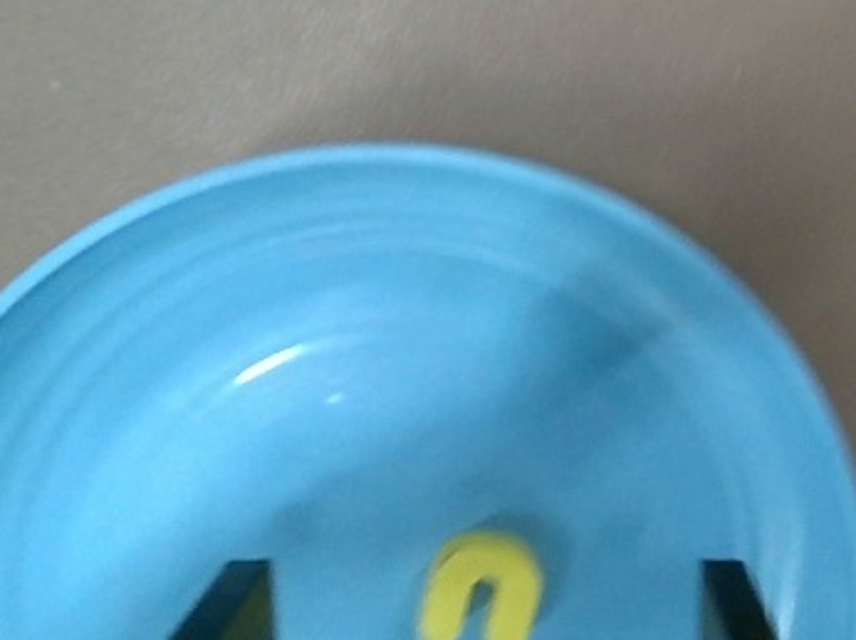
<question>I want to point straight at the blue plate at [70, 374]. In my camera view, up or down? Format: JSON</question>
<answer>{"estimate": "up"}</answer>
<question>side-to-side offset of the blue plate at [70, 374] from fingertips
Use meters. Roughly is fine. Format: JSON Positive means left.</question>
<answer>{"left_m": 0.08}</answer>
